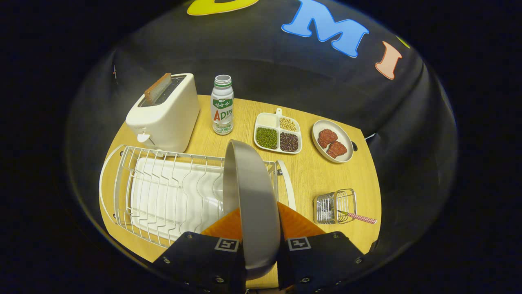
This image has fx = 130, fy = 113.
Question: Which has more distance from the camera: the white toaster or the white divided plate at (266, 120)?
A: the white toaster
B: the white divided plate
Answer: B

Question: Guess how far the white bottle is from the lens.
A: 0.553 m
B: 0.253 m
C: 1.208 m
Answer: B

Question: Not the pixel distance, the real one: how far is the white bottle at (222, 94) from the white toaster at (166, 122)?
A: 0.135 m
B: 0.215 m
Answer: A

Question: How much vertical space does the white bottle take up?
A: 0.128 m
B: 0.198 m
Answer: B

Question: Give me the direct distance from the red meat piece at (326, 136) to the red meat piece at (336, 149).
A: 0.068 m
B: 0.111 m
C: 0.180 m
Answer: A

